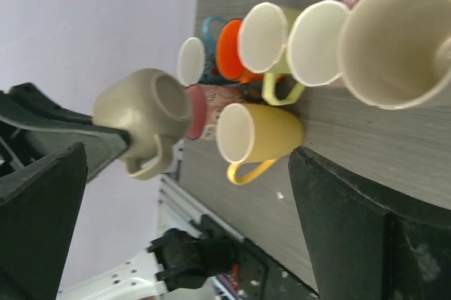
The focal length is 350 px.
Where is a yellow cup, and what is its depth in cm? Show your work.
Location: (261, 131)
Endpoints: (222, 156), (284, 111)
Span in the image = √((284 - 222)² + (156 - 111)²) = 77 px
True span ≈ 10.5 cm
Distance from the camera = focal length · true span / span in the image = 350 · 10.5 / 77 = 47.7 cm
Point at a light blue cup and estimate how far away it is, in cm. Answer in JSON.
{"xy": [197, 66], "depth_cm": 55.8}
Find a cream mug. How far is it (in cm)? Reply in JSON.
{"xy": [435, 47], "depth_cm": 32.6}
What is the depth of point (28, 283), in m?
0.10
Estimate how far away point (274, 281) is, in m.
0.54
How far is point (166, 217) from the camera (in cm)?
87.2
